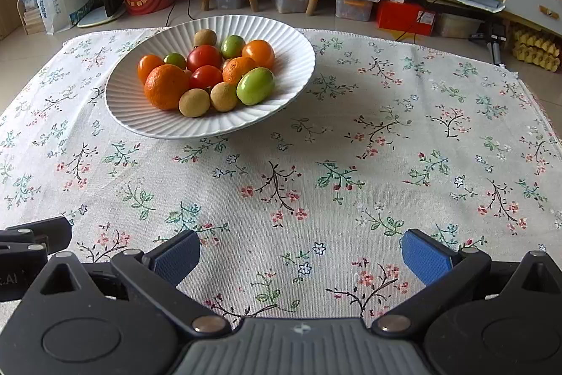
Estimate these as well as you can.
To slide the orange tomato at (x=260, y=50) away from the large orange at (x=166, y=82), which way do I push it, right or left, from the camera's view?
Right.

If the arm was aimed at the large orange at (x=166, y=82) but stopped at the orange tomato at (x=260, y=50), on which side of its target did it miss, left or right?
Right.

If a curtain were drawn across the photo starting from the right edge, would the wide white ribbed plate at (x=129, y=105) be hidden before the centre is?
No.

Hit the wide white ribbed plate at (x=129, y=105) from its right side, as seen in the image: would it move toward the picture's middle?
No.

